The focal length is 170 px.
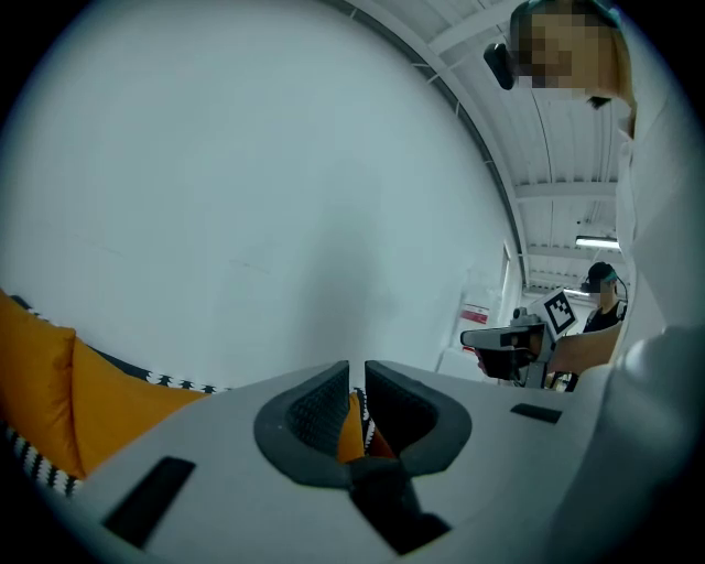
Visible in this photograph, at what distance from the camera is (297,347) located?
49.3 cm

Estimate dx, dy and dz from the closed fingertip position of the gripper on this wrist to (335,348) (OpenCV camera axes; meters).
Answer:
(-0.068, 0.186, 0.457)

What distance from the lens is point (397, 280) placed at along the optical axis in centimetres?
68.8

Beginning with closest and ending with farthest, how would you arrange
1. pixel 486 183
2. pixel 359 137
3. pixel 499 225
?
pixel 359 137, pixel 486 183, pixel 499 225

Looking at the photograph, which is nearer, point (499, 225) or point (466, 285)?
point (466, 285)

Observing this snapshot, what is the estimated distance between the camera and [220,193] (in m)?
0.33

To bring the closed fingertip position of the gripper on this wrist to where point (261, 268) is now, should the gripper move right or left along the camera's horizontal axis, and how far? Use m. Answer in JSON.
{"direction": "left", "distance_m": 0.253}

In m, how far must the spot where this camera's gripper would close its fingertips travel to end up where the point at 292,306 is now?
0.41

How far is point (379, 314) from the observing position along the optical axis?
654 millimetres

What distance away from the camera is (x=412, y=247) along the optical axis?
0.72m

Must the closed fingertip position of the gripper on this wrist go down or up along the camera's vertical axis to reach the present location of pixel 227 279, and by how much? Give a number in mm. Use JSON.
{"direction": "up", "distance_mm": 59}

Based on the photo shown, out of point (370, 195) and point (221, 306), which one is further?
point (370, 195)

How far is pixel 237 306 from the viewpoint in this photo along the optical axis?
1.273 ft

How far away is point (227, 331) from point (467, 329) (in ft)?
3.94

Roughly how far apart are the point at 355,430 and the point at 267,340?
40.0 centimetres

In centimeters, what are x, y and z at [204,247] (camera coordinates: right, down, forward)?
(-36.5, -8.5, 32.7)

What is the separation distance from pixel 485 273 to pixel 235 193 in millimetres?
1746

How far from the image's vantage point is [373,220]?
1.980 feet

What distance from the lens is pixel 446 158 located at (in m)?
0.82

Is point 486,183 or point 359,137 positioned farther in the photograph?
point 486,183

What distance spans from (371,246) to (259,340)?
1.607 feet

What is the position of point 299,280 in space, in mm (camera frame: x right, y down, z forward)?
(-157, -3, 479)

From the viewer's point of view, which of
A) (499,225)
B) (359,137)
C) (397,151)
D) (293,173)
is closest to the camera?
(293,173)

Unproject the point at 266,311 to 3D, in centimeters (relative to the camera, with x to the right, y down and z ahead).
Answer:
(-24.2, 8.4, 43.3)

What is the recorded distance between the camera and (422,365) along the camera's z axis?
0.87 meters

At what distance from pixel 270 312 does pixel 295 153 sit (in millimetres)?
478

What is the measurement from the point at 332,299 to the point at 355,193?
1.238ft
